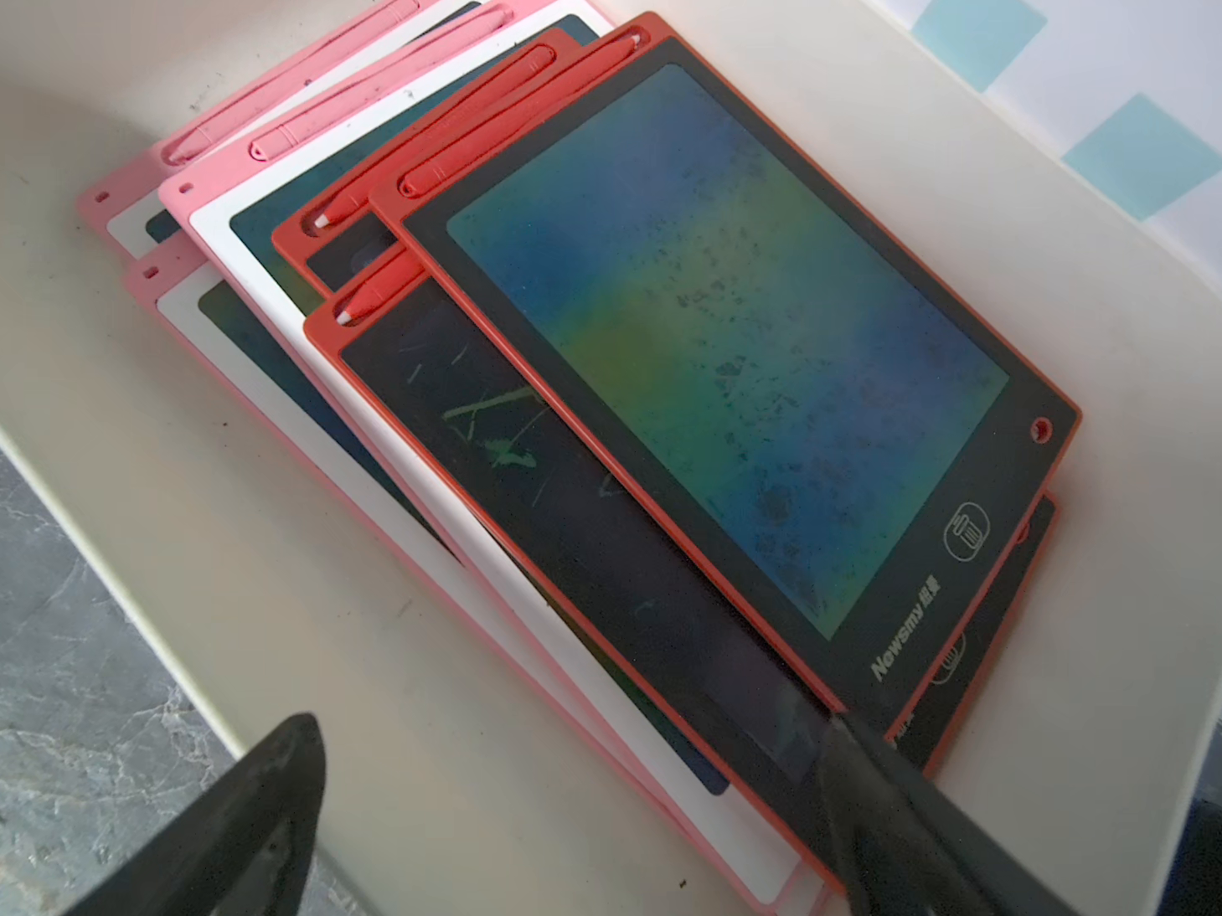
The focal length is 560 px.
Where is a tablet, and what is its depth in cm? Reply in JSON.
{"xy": [834, 436], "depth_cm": 18.0}
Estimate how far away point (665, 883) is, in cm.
16.7
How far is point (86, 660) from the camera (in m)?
0.16
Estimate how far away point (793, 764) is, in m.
0.16
